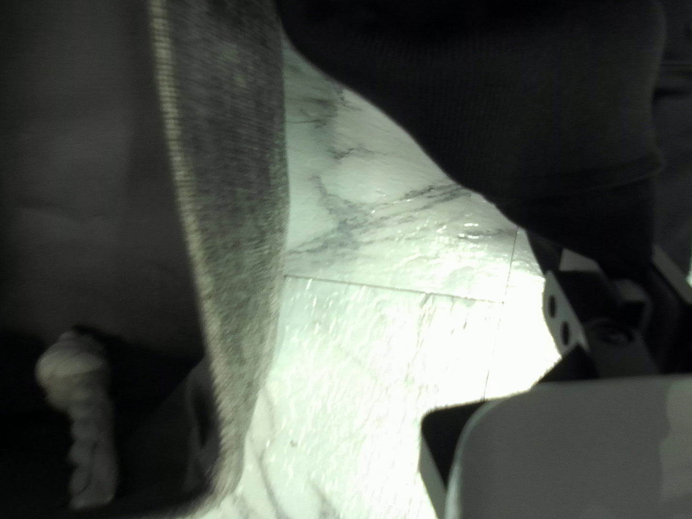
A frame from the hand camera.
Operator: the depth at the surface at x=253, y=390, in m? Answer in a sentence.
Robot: The distance from the camera to the surface at x=253, y=390 is 0.190 meters.
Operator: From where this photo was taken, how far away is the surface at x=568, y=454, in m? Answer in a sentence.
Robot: Seen from the camera, the surface at x=568, y=454 lies at a depth of 0.064 meters.
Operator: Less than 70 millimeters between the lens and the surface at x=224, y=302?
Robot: No.
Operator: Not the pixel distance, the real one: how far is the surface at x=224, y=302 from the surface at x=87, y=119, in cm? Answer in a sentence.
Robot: In the real scene, the surface at x=224, y=302 and the surface at x=87, y=119 are separated by 14.9 centimeters, point to point.
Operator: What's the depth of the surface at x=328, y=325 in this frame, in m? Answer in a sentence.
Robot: The range from the camera to the surface at x=328, y=325 is 0.292 meters.
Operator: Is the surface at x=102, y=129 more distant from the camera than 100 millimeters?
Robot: Yes.
